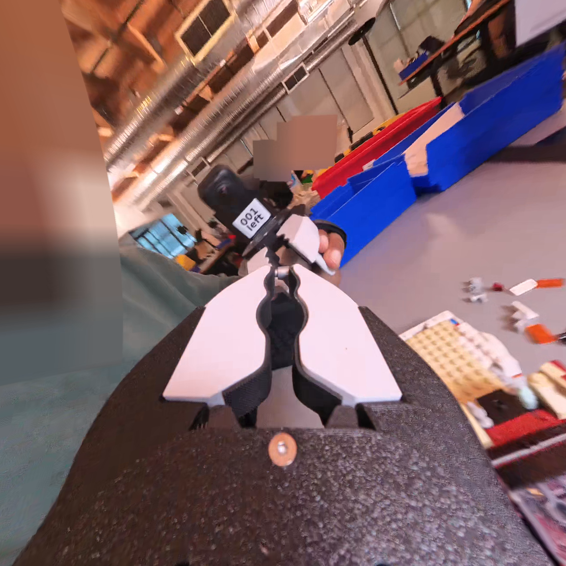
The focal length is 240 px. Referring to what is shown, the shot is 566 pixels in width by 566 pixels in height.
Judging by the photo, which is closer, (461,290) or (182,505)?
(182,505)

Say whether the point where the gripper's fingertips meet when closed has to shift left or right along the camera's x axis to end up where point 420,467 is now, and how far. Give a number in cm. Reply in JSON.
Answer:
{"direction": "right", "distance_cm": 2.8}

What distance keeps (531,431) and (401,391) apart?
112mm

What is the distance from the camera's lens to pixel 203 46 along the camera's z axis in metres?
2.733

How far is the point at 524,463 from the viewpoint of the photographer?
0.342 ft

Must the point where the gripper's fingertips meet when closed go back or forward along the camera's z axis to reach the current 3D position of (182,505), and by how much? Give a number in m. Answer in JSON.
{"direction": "back", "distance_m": 0.102}

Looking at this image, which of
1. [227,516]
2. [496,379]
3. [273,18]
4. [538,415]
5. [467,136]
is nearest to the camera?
[227,516]

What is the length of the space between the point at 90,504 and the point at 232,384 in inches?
1.33

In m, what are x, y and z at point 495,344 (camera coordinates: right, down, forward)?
(0.156, 0.045, 0.175)

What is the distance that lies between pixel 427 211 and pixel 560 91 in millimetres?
317

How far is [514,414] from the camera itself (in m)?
0.125

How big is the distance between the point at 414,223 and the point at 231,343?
475mm

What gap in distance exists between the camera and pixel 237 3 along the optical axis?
8.423ft

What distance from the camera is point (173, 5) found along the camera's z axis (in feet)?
9.885

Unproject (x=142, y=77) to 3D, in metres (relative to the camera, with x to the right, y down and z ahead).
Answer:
(-2.123, -3.101, 3.582)

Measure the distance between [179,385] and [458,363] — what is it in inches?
8.07

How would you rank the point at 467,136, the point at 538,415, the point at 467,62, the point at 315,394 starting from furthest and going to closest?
the point at 467,62 > the point at 467,136 > the point at 538,415 > the point at 315,394

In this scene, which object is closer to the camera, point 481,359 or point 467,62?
point 481,359

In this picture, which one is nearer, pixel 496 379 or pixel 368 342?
pixel 368 342

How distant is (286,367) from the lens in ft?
1.137

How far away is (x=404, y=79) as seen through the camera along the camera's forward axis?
2.963 m

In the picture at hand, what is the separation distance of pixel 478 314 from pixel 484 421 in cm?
13.7

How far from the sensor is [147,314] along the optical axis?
303 mm

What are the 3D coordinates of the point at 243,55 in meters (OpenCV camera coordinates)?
(-0.748, -4.361, 4.547)

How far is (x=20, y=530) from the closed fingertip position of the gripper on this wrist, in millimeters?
227

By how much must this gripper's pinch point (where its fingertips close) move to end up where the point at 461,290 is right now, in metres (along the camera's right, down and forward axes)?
(0.197, 0.017, 0.117)

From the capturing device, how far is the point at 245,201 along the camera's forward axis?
26.6 centimetres
